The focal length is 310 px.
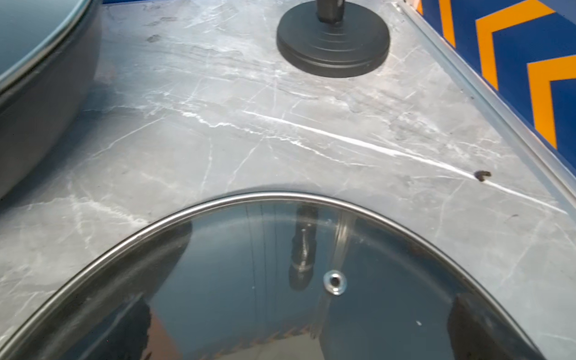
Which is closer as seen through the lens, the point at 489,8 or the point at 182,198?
the point at 182,198

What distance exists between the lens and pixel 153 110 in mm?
250

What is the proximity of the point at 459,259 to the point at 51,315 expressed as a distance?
21.2cm

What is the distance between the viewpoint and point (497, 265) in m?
0.181

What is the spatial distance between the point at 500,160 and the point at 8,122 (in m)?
0.294

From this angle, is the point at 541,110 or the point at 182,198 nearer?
the point at 182,198

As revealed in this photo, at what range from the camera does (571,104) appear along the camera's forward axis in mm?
259

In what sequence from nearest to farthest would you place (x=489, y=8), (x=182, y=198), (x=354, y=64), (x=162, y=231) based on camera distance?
(x=162, y=231) → (x=182, y=198) → (x=354, y=64) → (x=489, y=8)

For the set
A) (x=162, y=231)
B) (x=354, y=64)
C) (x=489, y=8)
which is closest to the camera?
(x=162, y=231)

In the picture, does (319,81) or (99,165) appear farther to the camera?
(319,81)

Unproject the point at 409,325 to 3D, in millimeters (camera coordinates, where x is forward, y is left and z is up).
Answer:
(159, -60, -65)

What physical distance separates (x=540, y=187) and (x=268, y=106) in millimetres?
206

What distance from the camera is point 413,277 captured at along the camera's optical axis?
16.8cm

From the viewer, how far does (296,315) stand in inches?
6.40

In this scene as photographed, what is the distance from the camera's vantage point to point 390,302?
16.4 cm

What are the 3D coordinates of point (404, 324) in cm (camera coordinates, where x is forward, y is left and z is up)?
(15.9, -5.8, -6.5)

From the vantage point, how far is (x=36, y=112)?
15.5cm

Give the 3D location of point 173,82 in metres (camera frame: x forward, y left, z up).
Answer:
(0.269, 0.101, 0.081)

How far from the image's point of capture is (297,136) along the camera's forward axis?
0.235m

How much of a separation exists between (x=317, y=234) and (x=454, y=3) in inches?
13.98

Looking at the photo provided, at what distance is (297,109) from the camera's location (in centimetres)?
25.1

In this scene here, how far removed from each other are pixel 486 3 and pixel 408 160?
0.776 feet
